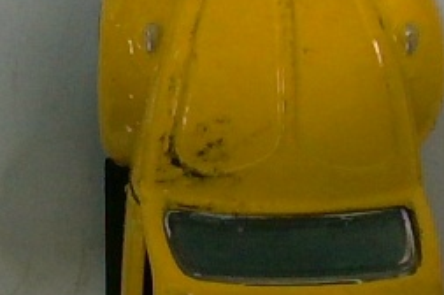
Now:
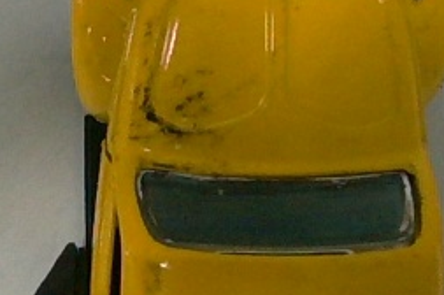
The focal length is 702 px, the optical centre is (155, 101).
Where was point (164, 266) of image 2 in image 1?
moved
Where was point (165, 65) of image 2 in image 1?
moved
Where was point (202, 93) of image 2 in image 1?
moved
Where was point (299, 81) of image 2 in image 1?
moved
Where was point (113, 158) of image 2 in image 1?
moved
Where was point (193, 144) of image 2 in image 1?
moved
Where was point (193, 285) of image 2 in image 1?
moved
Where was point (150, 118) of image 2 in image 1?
moved
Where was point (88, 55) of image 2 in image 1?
moved
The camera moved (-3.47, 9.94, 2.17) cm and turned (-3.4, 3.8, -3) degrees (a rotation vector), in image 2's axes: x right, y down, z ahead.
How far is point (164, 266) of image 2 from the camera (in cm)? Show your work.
In image 1: it moved, so can't triangulate
Estimated depth ~ 6.8 cm
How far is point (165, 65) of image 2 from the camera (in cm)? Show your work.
In image 1: it moved, so can't triangulate
Estimated depth ~ 7.5 cm
